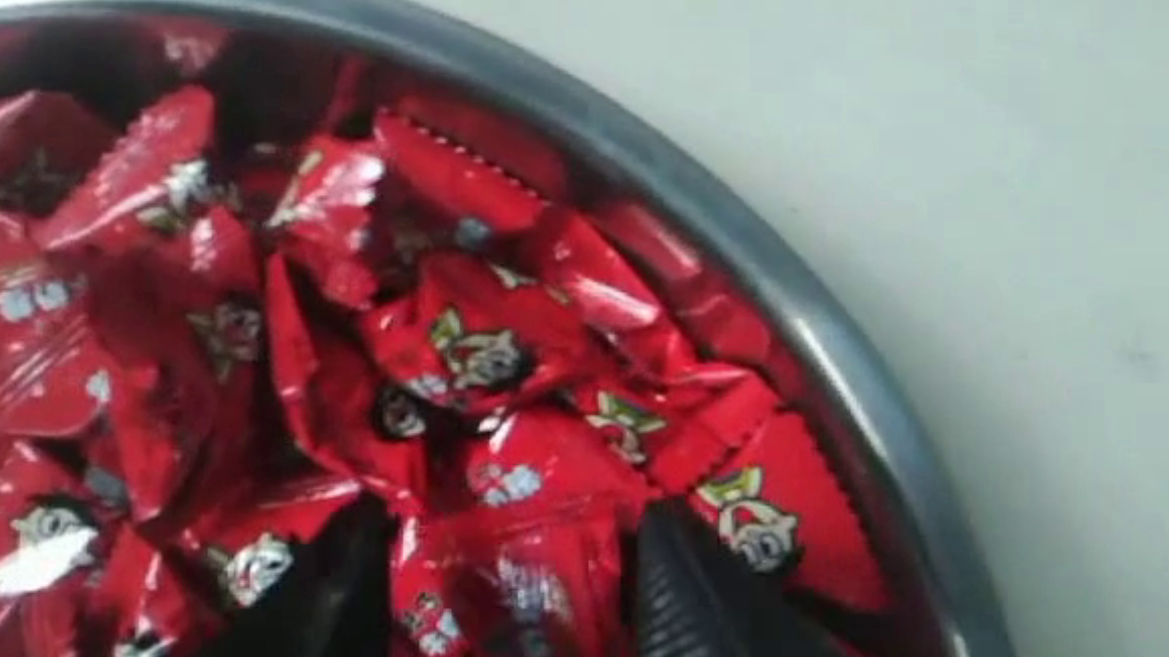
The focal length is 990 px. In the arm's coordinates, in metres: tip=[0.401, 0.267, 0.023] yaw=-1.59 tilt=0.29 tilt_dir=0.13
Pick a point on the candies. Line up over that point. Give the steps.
Candies: pixel (466, 353)
Going straight down, the gripper lands at: (520, 525)
Offset right in the picture ≈ -0.008 m
Offset up in the picture ≈ 0.025 m
Picture right, in the arm's axes = (cos(yaw), sin(yaw)) = (cos(-1.59), sin(-1.59)) = (-0.019, -1.000)
Picture up, in the arm's axes = (-sin(yaw), cos(yaw)) = (1.000, -0.019)
Move = offset right × picture right + offset up × picture up = -0.008 × (-0.019, -1.000) + 0.025 × (1.000, -0.019) = (0.025, 0.008) m
New position = tip + move = (0.401, 0.267) + (0.025, 0.008) = (0.426, 0.275) m
Length of the move = √(0.025² + 0.008²) = 0.026 m
Lined up already (within 0.02 m)? 0.026 ≥ 0.02, so no
